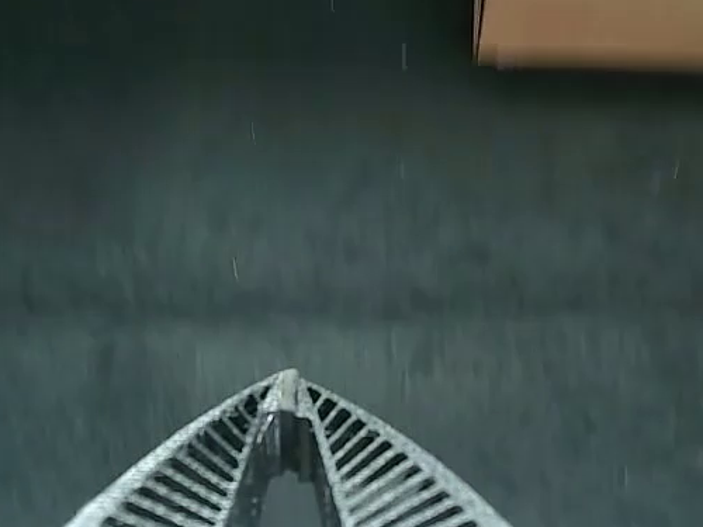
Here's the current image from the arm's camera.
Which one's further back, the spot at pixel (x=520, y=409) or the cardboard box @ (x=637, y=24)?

Of the two, the spot at pixel (x=520, y=409) and the cardboard box @ (x=637, y=24), the farther is the cardboard box @ (x=637, y=24).

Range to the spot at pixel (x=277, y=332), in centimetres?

Looking through the camera, the spot at pixel (x=277, y=332) is about 20.0 cm away.

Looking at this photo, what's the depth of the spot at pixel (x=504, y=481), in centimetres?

The distance from the camera to the spot at pixel (x=504, y=481) is 17.1 cm.

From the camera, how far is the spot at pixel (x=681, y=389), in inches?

Seen from the camera, the spot at pixel (x=681, y=389) lies at a depth of 7.3 in.

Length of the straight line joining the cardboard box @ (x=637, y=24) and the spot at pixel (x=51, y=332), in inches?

The real-world distance between the cardboard box @ (x=637, y=24) and the spot at pixel (x=51, y=332) is approximately 9.2 in.

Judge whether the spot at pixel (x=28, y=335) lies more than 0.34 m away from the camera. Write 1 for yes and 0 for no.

0

